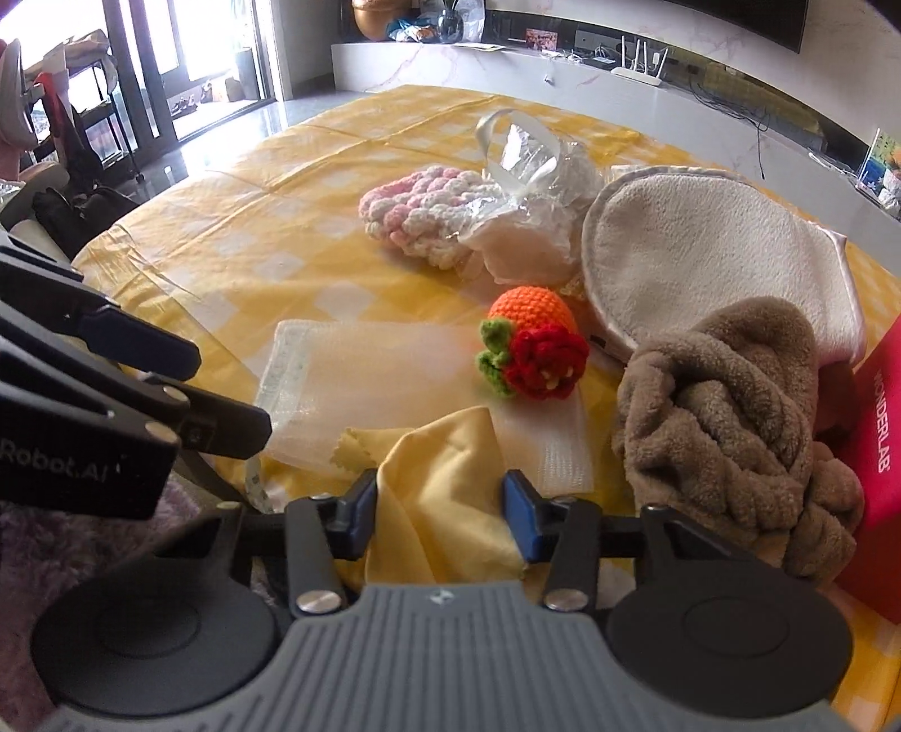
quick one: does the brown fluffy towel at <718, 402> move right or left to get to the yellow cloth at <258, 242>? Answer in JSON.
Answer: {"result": "left"}
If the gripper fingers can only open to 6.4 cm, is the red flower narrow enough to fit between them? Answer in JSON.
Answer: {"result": true}
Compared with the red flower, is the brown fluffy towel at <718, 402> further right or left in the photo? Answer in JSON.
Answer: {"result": "right"}
